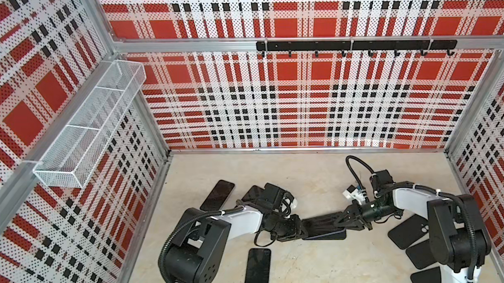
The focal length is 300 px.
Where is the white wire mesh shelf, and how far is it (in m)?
(69, 161), 0.692 m
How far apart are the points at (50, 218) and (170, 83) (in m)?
0.56
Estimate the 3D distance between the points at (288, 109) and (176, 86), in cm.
40.1
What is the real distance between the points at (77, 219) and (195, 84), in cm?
54.7
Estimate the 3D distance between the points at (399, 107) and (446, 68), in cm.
19.9
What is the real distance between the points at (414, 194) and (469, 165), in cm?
61.5
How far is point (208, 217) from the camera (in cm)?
57.5
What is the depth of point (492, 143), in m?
1.02
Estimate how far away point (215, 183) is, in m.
1.12
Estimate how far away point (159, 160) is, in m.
1.26
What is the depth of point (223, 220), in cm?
58.0
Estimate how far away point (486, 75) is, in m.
0.99
